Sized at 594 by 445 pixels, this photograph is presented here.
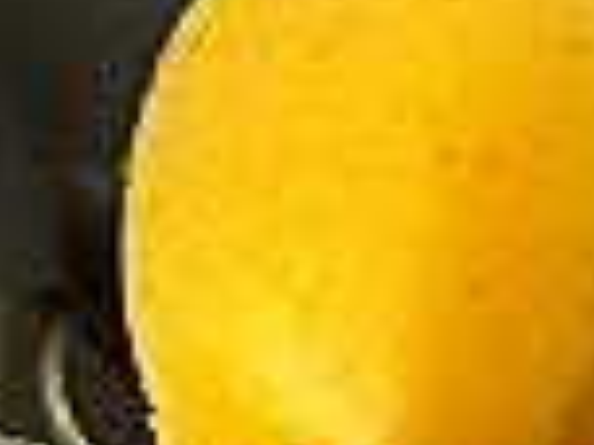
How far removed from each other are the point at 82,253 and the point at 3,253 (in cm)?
11.5

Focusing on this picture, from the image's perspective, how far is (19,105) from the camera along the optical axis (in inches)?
15.04

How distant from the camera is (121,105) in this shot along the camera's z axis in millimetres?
355

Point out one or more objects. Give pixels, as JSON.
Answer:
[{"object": "orange-yellow sponge", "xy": [441, 183]}]

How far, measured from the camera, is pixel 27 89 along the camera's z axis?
37.7cm

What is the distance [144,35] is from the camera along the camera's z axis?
33.9 centimetres

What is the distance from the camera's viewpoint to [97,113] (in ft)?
1.190

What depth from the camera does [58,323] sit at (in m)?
0.347

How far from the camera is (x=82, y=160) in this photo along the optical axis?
374 mm

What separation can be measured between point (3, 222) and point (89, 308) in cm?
12.5

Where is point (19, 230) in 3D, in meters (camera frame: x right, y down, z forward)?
(-0.173, 0.005, 0.425)

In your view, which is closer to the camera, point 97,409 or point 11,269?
point 97,409

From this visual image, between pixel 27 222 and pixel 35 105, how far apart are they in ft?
0.267

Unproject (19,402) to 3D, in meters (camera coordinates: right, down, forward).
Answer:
(-0.125, 0.081, 0.311)

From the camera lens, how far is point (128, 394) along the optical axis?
0.339 meters

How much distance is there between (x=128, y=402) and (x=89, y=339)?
0.037m
